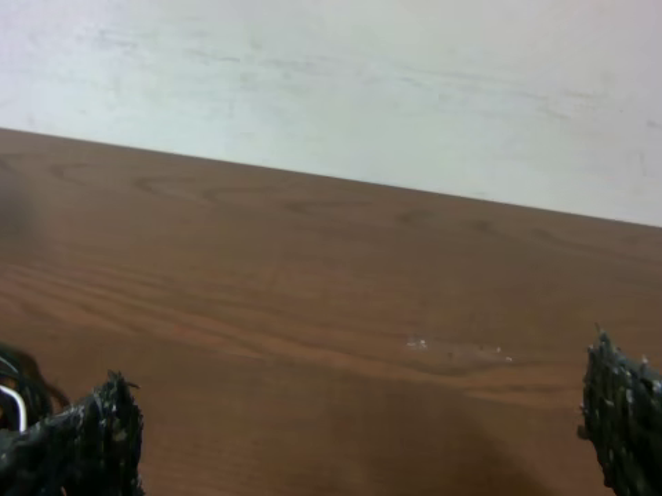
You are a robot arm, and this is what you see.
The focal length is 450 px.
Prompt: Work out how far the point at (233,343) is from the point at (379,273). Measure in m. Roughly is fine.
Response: Roughly 0.16 m.

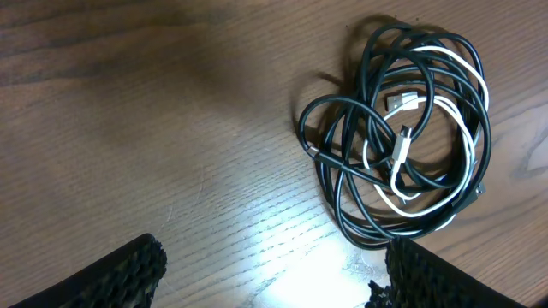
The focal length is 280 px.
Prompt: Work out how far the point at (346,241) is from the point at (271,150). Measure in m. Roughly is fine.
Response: Roughly 0.10 m.

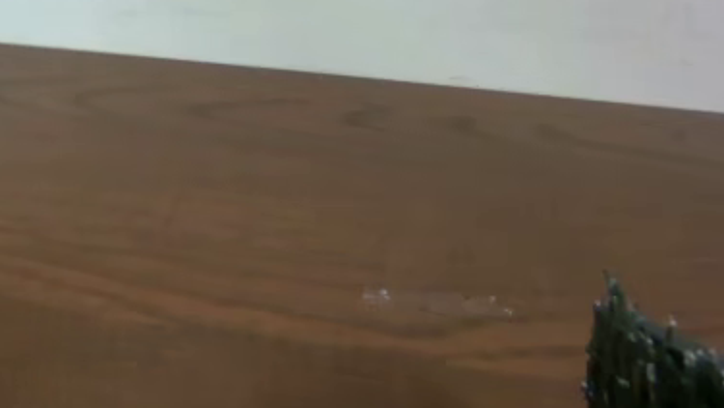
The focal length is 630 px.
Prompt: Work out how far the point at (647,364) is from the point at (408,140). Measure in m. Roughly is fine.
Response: Roughly 0.44 m.

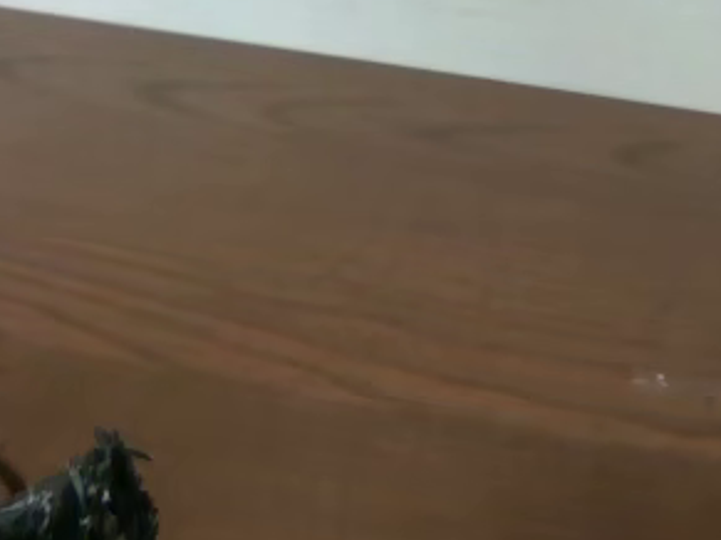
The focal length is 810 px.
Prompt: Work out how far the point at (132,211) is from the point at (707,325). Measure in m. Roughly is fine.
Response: Roughly 0.31 m.

